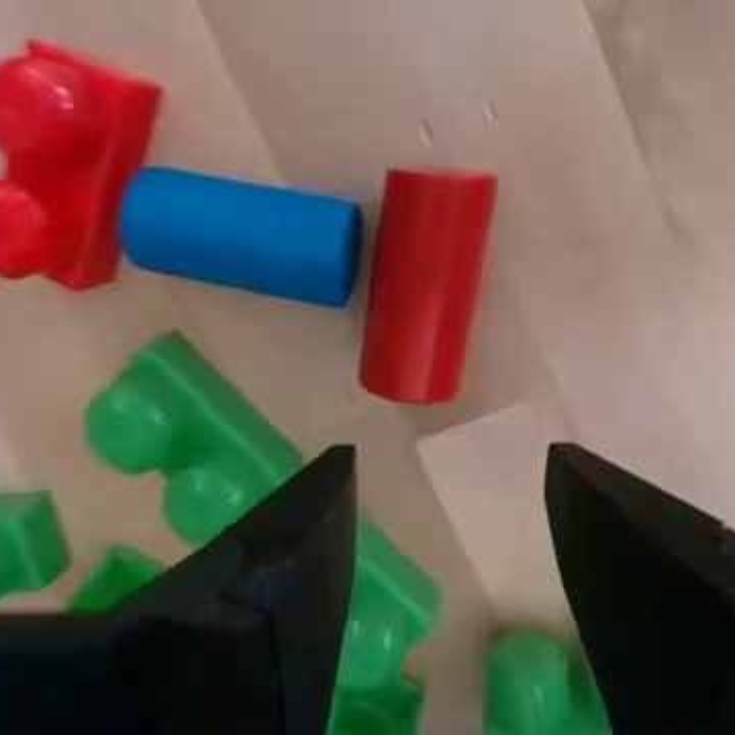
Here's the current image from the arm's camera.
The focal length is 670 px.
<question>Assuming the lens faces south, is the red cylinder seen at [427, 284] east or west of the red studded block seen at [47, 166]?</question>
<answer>west</answer>
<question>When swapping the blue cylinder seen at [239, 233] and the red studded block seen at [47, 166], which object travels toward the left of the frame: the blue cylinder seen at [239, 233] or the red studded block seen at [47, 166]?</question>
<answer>the blue cylinder</answer>
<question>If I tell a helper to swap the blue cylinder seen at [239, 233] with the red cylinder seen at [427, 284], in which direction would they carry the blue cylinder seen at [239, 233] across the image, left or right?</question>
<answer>right</answer>
